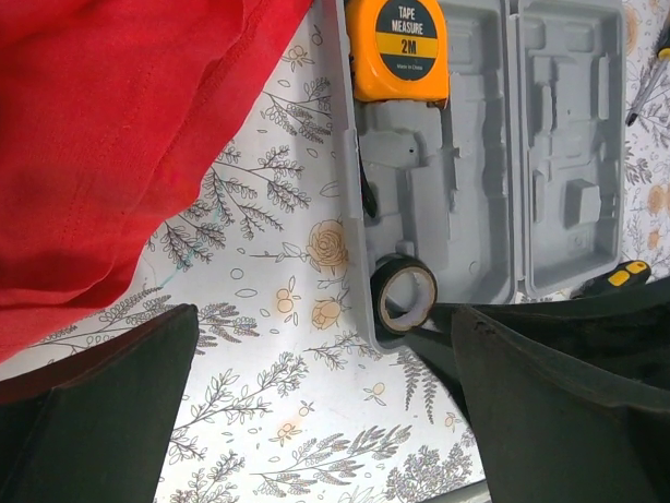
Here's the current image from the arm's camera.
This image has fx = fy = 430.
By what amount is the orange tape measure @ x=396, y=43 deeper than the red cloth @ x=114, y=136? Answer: Roughly 6.7cm farther from the camera.
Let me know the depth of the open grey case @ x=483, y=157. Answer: Somewhere near 27.1cm.
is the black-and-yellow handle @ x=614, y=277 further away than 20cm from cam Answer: yes
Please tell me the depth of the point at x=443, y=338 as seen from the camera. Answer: 19.2cm or so.
